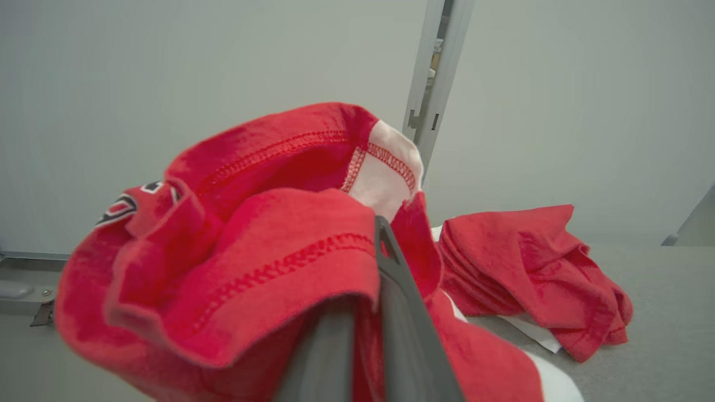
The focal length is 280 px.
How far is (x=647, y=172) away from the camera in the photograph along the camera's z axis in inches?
27.07

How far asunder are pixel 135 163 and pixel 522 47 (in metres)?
0.813

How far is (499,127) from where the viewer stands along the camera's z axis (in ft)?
1.981

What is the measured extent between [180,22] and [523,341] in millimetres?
653

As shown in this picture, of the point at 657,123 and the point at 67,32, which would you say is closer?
the point at 67,32

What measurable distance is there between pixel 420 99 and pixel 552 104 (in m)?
0.296

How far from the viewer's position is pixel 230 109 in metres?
0.531

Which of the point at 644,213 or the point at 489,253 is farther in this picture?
the point at 644,213

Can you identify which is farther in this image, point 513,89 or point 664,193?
point 664,193

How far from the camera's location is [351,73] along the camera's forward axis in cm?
52.5

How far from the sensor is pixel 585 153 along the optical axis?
25.50 inches

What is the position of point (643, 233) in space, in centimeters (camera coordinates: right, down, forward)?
(84.8, 10.2, 78.2)

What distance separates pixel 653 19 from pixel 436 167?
529 mm

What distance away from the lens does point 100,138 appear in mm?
523

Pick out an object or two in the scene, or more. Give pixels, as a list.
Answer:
- cloth (251, 268)
- seat (659, 312)

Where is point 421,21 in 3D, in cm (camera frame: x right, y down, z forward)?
(11.6, -32.5, 49.5)

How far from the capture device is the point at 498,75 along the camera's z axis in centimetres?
55.1

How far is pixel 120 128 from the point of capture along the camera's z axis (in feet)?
1.703
